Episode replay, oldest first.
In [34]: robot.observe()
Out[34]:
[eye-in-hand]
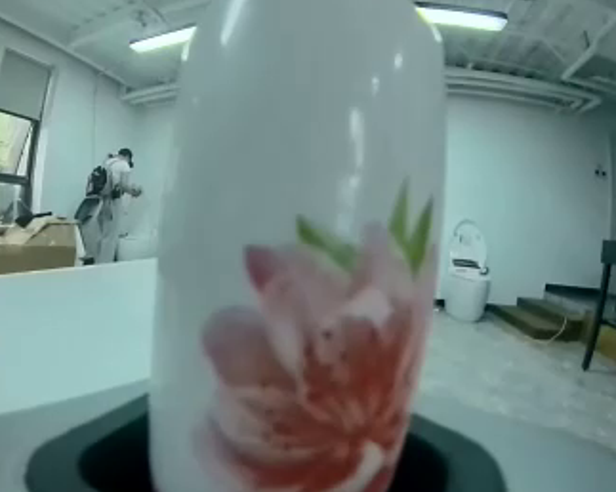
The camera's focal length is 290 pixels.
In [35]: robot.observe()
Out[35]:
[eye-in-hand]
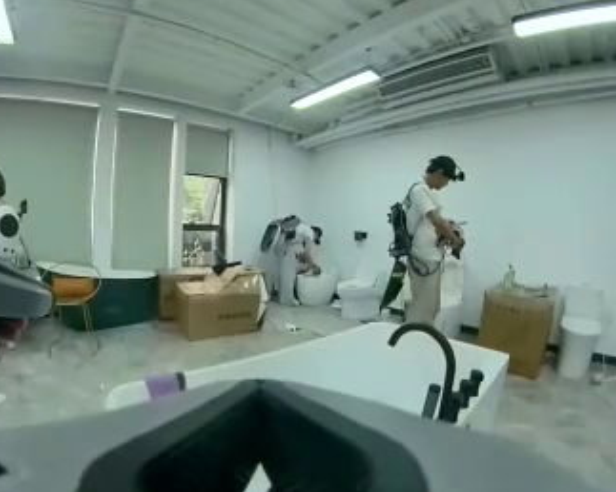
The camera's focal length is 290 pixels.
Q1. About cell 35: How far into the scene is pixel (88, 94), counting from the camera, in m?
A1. 2.50 metres

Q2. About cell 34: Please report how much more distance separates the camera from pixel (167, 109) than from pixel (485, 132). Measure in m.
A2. 0.58 metres

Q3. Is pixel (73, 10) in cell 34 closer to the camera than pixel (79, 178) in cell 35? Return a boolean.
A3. true

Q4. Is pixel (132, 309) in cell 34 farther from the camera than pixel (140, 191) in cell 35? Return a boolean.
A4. false

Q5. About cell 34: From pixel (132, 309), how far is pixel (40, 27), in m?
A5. 3.39 metres

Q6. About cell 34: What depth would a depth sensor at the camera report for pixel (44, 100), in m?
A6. 2.19 metres

